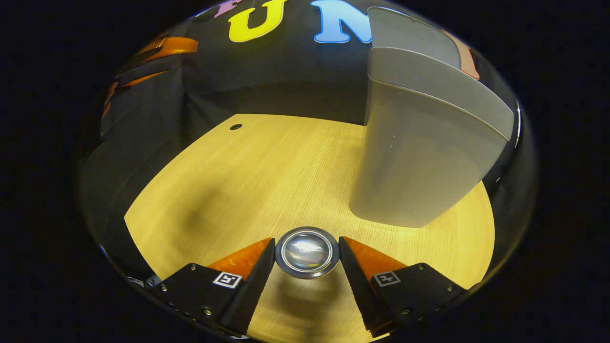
From the camera's point of view, is the grey bin seen at x=420, y=157 or the spot at x=188, y=241 farther away?
Answer: The spot at x=188, y=241
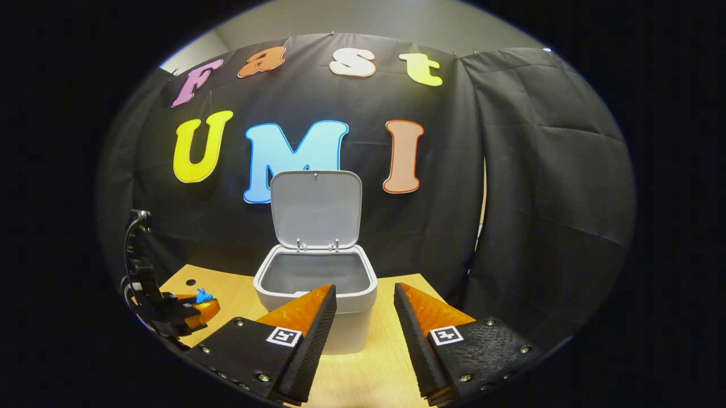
From the camera's point of view, is the spot at x=454, y=102 or the bin seen at x=315, y=283 farther away?
Answer: The spot at x=454, y=102
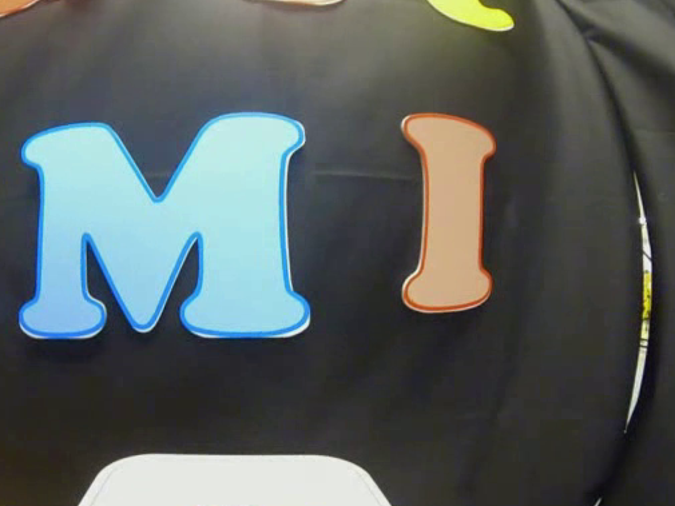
From the camera's point of view, is the spot at x=137, y=242 or the spot at x=417, y=373 farther away?
Answer: The spot at x=417, y=373
